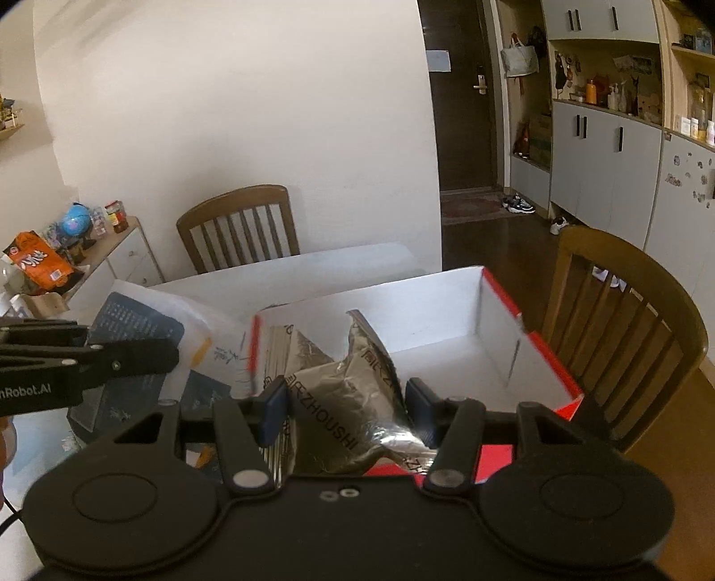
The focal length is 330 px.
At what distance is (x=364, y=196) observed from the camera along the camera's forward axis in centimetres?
128.8

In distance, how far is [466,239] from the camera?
7.273 ft

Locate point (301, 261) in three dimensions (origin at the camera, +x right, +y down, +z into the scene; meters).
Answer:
(-0.106, -0.094, 0.682)

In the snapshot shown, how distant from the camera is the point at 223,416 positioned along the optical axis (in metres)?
0.080

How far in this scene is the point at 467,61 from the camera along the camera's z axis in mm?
2172

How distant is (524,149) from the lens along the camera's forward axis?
230.3 cm

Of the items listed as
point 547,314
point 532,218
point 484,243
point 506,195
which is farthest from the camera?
point 506,195

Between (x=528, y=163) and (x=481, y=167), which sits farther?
(x=481, y=167)

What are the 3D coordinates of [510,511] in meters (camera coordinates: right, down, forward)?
(0.026, 0.034, 0.043)

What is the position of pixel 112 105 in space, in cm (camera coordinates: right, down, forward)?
(-96.9, -81.3, 89.2)

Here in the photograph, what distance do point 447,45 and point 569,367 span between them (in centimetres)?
275.6

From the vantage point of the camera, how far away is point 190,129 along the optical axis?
1.031 meters

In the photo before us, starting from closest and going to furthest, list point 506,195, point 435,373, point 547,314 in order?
point 435,373
point 547,314
point 506,195

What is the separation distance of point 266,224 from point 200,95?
0.600 m

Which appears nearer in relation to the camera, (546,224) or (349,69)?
(349,69)

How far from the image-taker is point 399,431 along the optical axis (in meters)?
0.121

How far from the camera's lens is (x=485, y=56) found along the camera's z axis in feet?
7.001

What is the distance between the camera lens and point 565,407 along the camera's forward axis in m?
0.222

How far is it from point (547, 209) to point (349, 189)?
186.7cm

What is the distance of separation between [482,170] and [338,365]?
10.588 feet

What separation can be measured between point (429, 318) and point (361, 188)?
981 millimetres

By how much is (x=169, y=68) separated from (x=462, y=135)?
2.489 metres

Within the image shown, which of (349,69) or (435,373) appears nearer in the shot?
(435,373)
